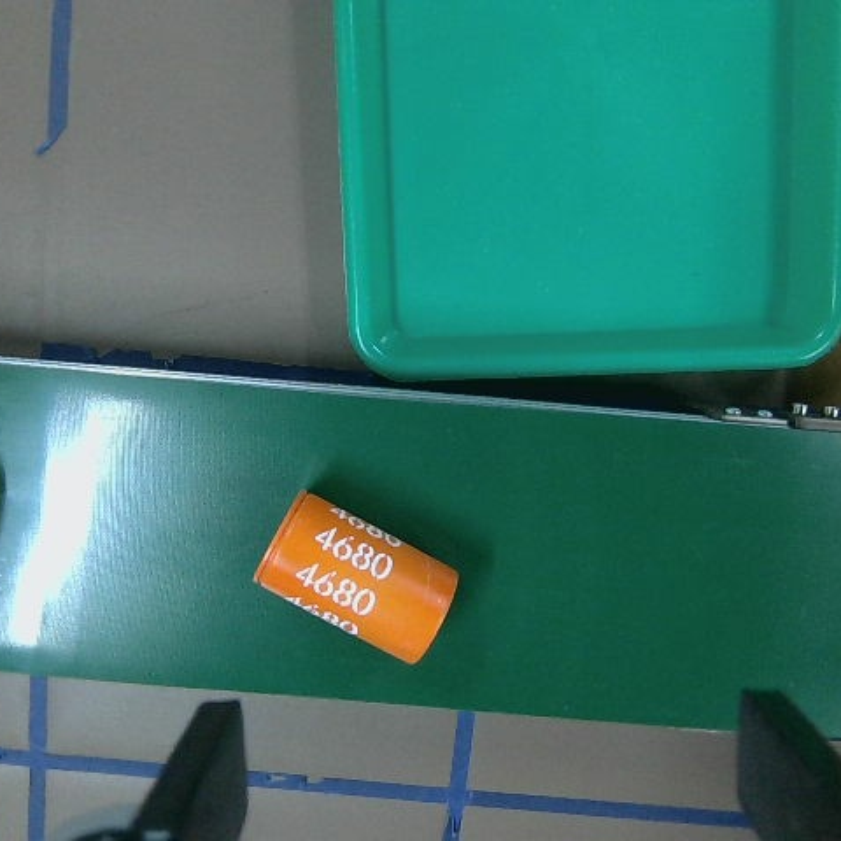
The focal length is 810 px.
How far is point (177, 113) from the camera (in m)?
0.422
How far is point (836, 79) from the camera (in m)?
0.393
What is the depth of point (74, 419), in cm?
37.6
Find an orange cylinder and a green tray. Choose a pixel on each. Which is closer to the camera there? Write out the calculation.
Orange cylinder: pixel (335, 565), depth ≈ 36.4 cm
Green tray: pixel (594, 184), depth ≈ 42.1 cm
Compare the depths: 36.4 < 42.1
Answer: orange cylinder
